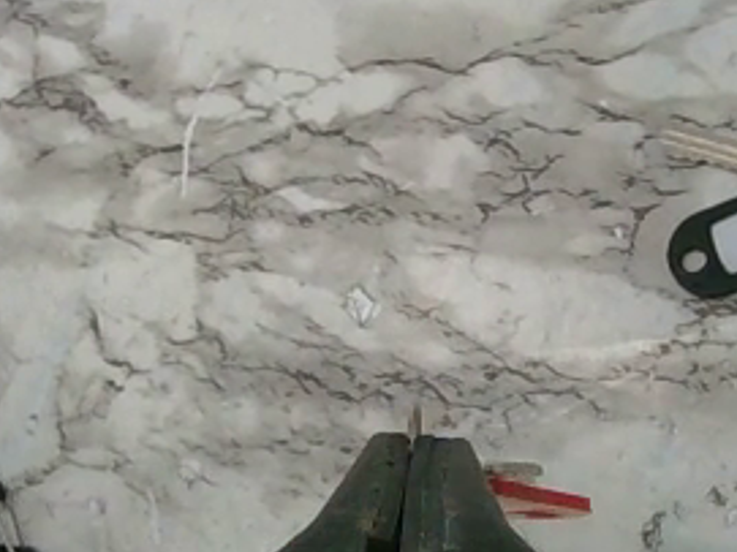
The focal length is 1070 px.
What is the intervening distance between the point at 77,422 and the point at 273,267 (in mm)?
78

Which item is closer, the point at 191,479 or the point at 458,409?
the point at 458,409

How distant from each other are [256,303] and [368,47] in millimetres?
80

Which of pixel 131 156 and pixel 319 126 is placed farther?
pixel 131 156

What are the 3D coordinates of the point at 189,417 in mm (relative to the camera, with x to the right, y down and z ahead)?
(-51, 41, 311)

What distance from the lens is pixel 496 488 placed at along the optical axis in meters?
0.263

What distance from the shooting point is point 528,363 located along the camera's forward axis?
26.8cm

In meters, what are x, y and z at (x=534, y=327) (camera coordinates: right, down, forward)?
(0.042, 0.013, 0.270)

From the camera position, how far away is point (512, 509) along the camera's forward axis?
10.27 inches

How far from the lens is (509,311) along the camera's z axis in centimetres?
27.4

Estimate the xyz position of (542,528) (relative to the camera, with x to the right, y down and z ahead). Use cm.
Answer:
(4.3, 6.2, 25.7)

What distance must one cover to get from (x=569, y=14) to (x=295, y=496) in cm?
14.8

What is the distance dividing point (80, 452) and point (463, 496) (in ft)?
0.763

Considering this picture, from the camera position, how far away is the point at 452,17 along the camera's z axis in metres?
0.302

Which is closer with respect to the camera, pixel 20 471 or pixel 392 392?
pixel 392 392

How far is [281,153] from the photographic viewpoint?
317 mm

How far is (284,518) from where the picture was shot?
0.289 m

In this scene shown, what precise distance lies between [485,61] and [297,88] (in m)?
0.059

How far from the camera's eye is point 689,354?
0.822 feet

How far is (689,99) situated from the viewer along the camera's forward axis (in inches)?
10.43

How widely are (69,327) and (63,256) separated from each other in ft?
0.077

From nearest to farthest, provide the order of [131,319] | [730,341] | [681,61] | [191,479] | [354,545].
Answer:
[354,545] < [730,341] < [681,61] < [191,479] < [131,319]

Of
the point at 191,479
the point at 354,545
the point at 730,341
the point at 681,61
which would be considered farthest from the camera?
the point at 191,479
